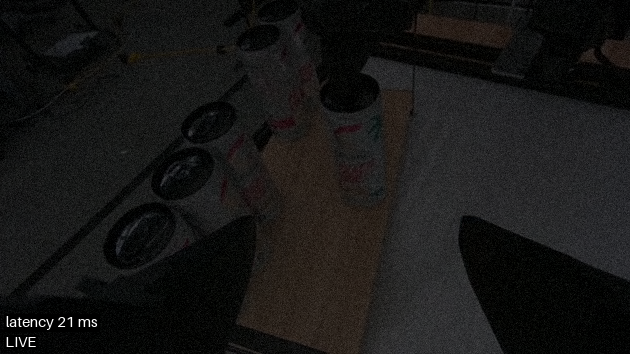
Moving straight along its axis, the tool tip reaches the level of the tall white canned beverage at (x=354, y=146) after 210 millimeters.
